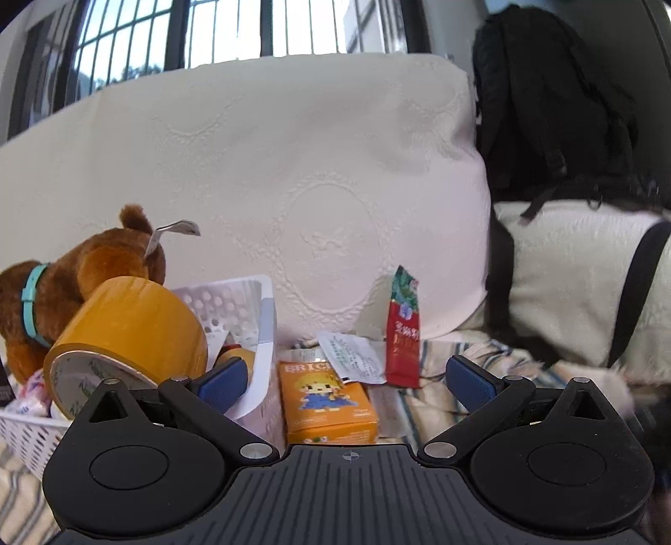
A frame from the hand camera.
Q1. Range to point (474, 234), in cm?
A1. approx. 49.2 cm

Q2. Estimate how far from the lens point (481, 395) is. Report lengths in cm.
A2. approx. 10.0 cm

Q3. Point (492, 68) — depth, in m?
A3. approx. 0.479 m

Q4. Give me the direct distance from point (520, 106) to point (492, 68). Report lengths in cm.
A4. approx. 12.3 cm

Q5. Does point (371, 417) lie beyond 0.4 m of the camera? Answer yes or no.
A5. no

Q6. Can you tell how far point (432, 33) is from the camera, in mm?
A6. approx. 816 mm

